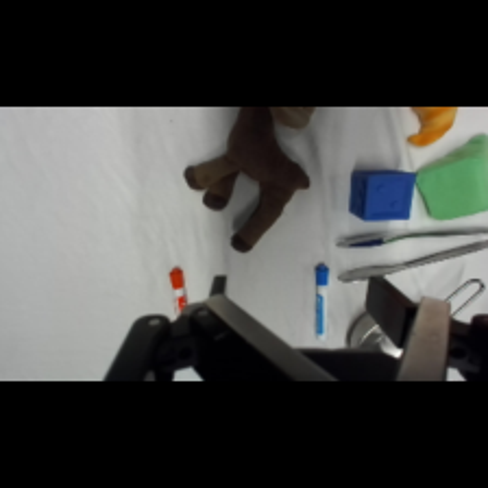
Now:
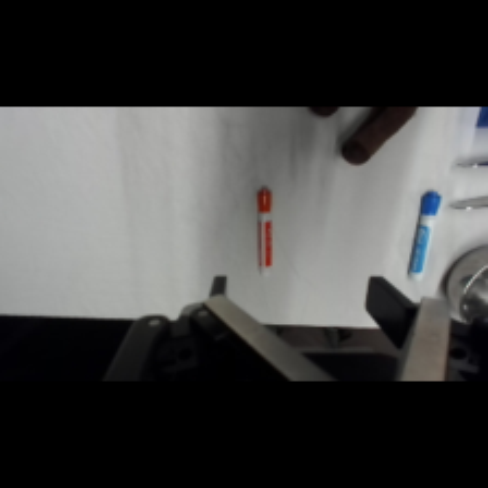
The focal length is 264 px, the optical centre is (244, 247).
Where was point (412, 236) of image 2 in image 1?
[313, 301]
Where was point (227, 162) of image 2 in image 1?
[141, 247]
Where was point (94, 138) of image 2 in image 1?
[20, 232]
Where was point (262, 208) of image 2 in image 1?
[175, 285]
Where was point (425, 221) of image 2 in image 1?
[320, 290]
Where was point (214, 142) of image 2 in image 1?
[127, 231]
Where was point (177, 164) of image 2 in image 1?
[96, 250]
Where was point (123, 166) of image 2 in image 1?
[47, 254]
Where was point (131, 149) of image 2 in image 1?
[54, 239]
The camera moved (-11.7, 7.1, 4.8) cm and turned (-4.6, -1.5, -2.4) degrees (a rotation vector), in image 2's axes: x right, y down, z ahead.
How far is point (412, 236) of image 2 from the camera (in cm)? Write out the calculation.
In image 1: (313, 301)
Lens distortion: small
Corrected for the turn = (313, 301) rotated by (4.6, 1.5, 2.4) degrees = (318, 282)
Parallax in x = 318 - 412 = -94 px
Pixels from centre = 318 - 244 = 74 px
Depth = (focal length * move right - pixels from centre * move ahead) / parallax = (264 * (-11.7) - 74 * 4.8) / (-94) = (-3088.8 - 355.2) / (-94) = -3444 / (-94) = 36.6 cm
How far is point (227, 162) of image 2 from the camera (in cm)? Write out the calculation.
In image 1: (141, 247)
Lens distortion: small
Corrected for the turn = (141, 247) rotated by (4.6, 1.5, 2.4) degrees = (149, 222)
Parallax in x = 149 - 227 = -78 px
Pixels from centre = 149 - 244 = -95 px
Depth = (focal length * move right - pixels from centre * move ahead) / parallax = (264 * (-11.7) - (-95) * 4.8) / (-78) = (-3088.8 - (-456)) / (-78) = -2632.8 / (-78) = 33.8 cm
